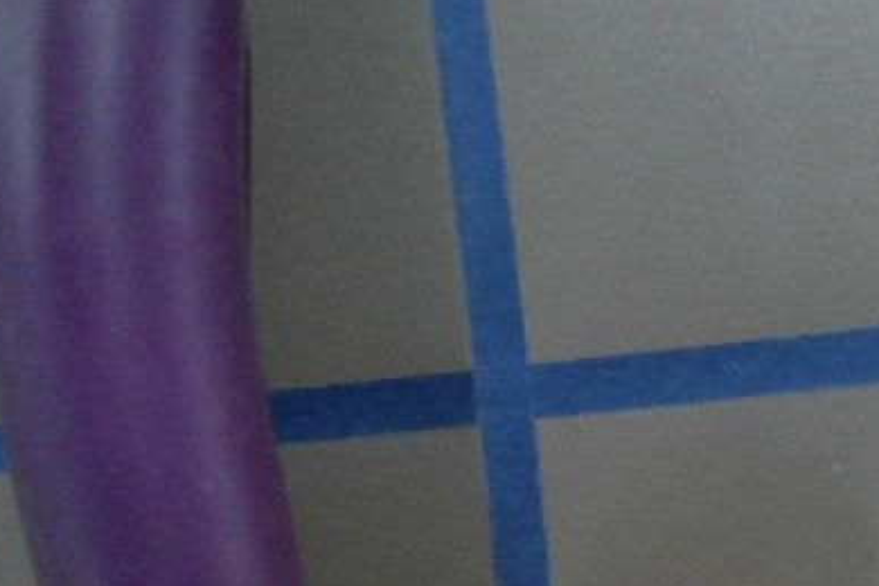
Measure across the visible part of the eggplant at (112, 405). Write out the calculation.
Actual size: about 3.9 cm
Opposite edges: (3, 421), (262, 385)
Size in the image = sqrt((262 - 3)^2 + (421 - 385)^2) = 261 px
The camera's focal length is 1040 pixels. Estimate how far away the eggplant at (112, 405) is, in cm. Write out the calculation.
Depth = focal length * actual size / size in the image = 1040 * 3.9 / 261 = 15.5 cm
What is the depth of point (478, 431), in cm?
18.8
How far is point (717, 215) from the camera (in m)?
0.186
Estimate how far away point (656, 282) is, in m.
0.187
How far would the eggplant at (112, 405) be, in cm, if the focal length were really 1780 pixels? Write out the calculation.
Depth = focal length * actual size / size in the image = 1780 * 3.9 / 261 = 26.6 cm
